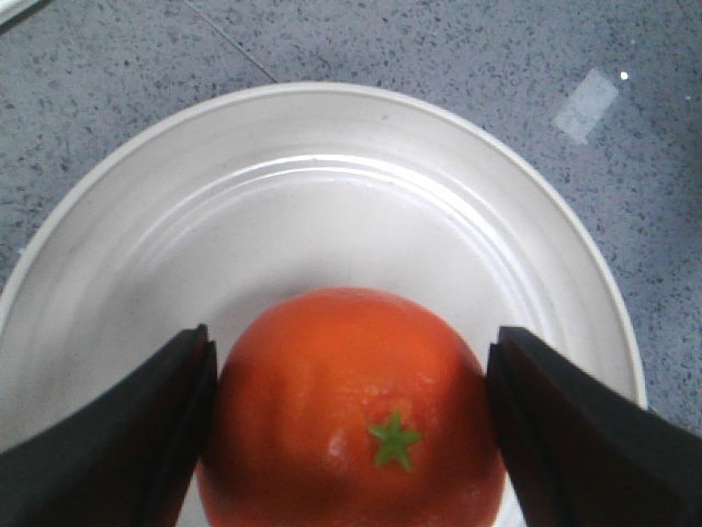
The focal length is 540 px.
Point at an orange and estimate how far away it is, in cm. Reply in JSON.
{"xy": [352, 417], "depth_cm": 9.8}
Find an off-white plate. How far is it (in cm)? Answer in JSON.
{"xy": [271, 192], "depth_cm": 19.8}
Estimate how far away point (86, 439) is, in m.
0.073
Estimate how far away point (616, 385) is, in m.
0.188
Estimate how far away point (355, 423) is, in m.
0.097
